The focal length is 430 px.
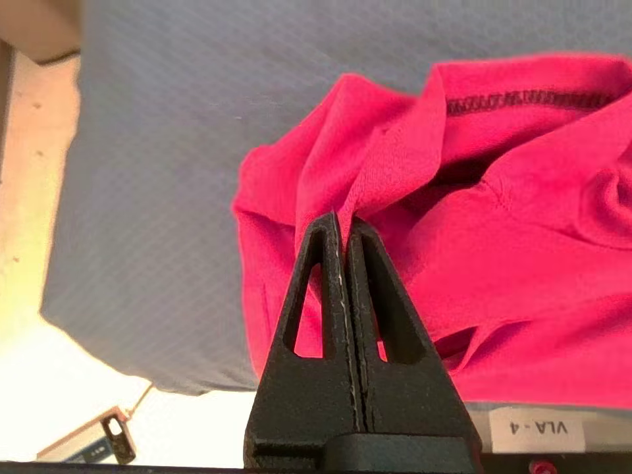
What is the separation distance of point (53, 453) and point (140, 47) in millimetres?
886

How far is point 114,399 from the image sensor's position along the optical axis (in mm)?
831

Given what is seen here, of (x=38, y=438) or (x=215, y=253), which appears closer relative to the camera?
(x=215, y=253)

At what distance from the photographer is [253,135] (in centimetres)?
24.4

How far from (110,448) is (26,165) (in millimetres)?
675

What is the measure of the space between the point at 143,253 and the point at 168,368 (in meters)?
0.09

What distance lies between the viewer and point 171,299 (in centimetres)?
25.9

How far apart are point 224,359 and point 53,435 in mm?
820

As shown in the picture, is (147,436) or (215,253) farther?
(147,436)

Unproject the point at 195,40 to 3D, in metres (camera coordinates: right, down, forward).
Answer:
(-0.074, -0.121, 0.261)

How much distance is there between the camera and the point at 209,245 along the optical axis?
0.805 ft

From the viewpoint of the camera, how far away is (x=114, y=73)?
0.27m

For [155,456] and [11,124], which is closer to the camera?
[155,456]

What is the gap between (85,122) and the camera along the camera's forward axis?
275 mm

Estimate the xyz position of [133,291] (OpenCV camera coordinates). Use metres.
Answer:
(-0.115, 0.034, 0.264)

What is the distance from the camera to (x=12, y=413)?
87.8 cm

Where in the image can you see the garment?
(538,263)

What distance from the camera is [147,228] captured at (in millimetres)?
254
